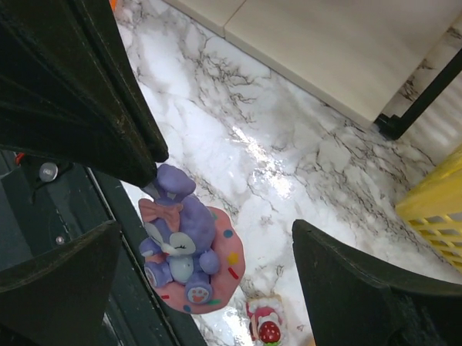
### How far laterally do the gripper fingers have to travel to be aligned with the purple bunny-eared figurine at x=180, y=223? I need it in millimetres. No need to be exact.
Maybe 11 mm to the left.

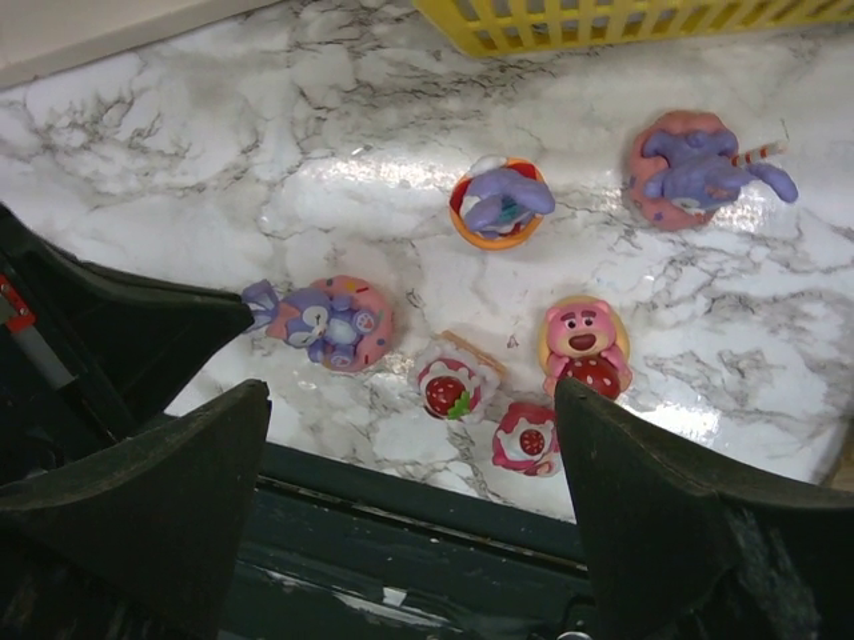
### How far laterally do the gripper fingers have to travel to be aligned with the purple bunny figurine at x=502, y=200? I need it in millimetres. No need to be exact.
Maybe 40 mm to the right.

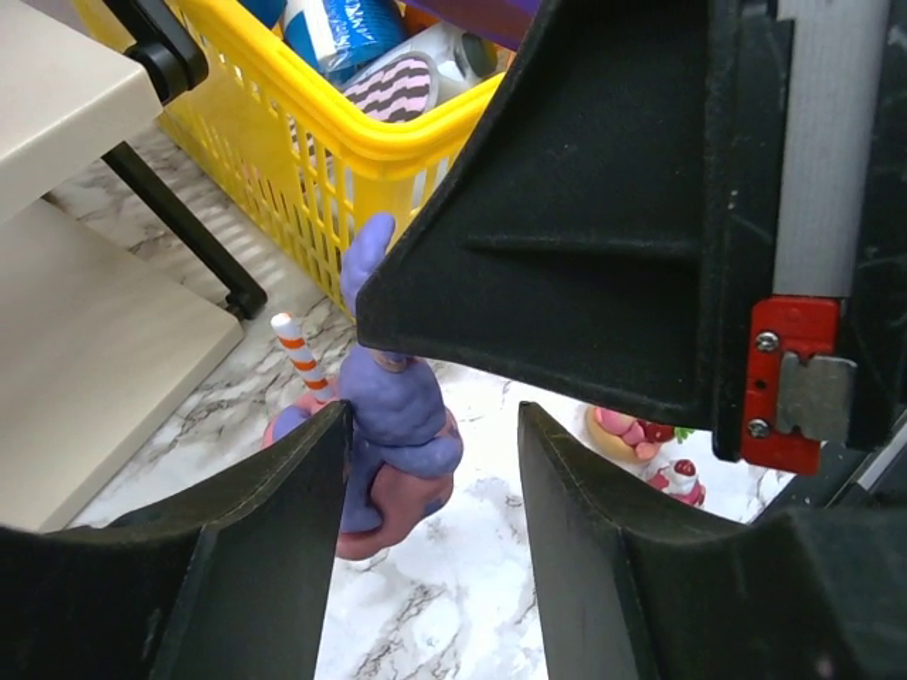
### How far laterally do the gripper fingers have to travel to be aligned with the purple-pink figurine at x=407, y=445? I need it in millimetres. No need to be exact.
Maybe 8 mm to the left.

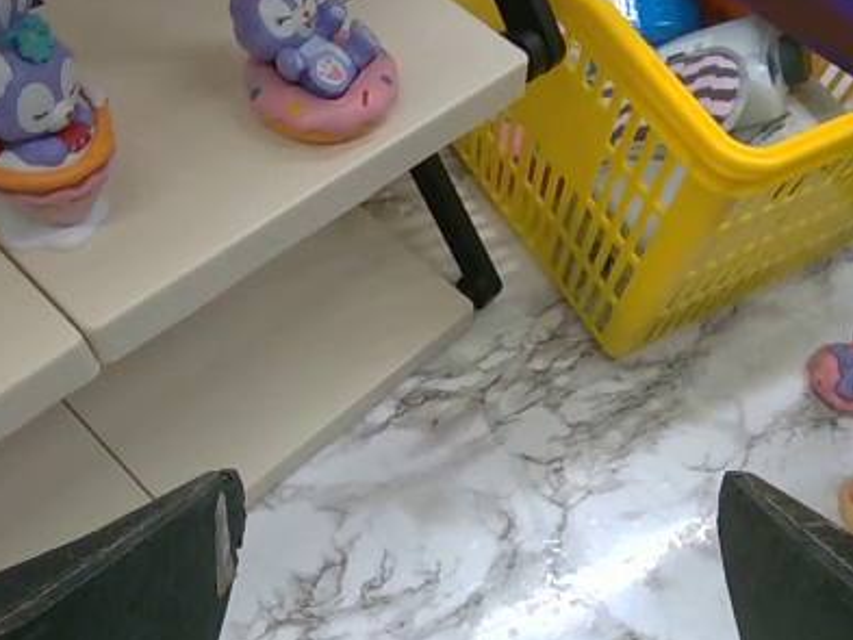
### How far laterally do the gripper fingers have to travel to be aligned with the purple-pink figurine at x=322, y=81? I need it in millimetres. No need to be exact.
Maybe 67 mm to the left.

